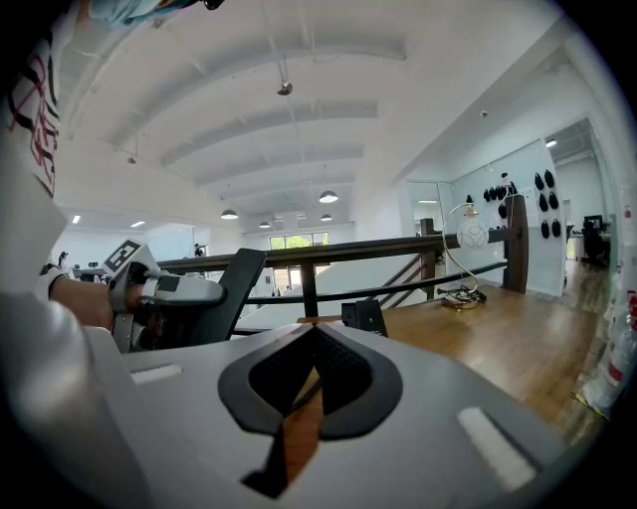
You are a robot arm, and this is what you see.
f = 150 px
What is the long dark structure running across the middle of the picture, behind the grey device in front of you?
It is a dark railing with posts.
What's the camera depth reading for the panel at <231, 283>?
approx. 0.6 feet
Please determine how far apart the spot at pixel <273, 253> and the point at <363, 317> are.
approx. 1.6 feet
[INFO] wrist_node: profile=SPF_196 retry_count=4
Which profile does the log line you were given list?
The log line lists the profile as SPF_196.
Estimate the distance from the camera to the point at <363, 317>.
approx. 1.4 feet
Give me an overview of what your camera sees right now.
The view is a bright, white indoor space with a high arched ceiling and hanging lamps. A dark railing runs across the middle beside a wooden surface, and a grey device with a black-edged opening fills the foreground. On the right, dark objects hang on a white wall next to an open doorway.
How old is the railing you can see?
I can't tell its age from a photo.
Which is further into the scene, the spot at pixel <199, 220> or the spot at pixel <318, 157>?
the spot at pixel <199, 220>
